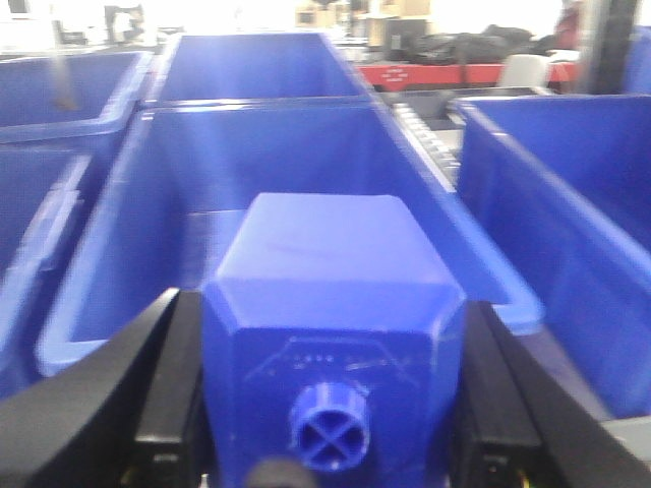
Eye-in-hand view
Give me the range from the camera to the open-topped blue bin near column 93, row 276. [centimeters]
~39.8 centimetres.
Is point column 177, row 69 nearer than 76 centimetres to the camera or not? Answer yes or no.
No.
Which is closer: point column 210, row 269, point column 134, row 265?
Point column 134, row 265.
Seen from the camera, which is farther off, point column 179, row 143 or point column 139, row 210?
Point column 179, row 143.
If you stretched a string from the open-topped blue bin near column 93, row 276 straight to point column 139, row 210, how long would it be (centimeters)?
~16.7 centimetres.
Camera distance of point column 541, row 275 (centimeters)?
~57.7 centimetres.
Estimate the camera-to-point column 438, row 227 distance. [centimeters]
~52.2 centimetres.
